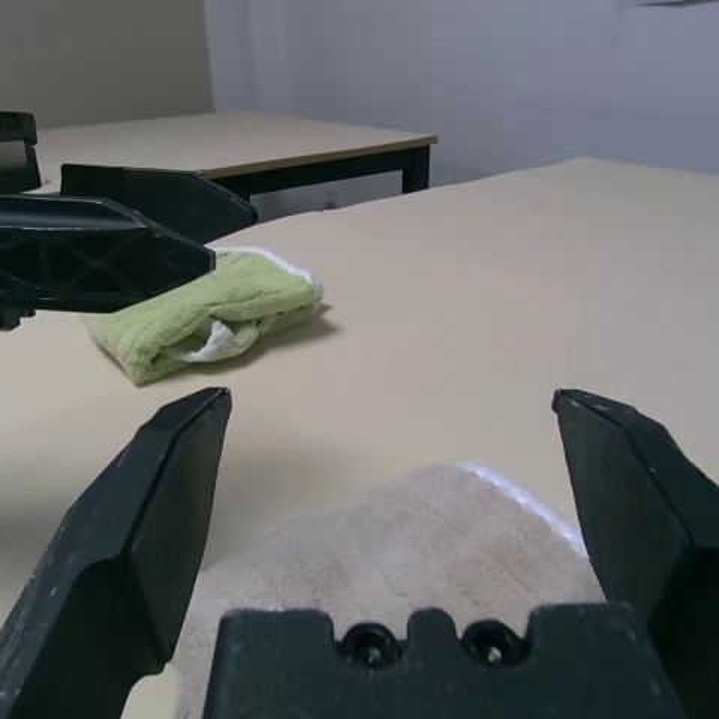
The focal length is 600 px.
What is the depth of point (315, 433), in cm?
35.0
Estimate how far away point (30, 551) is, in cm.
27.4
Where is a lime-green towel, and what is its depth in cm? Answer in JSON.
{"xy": [207, 321], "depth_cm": 41.0}
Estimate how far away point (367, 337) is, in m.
0.461
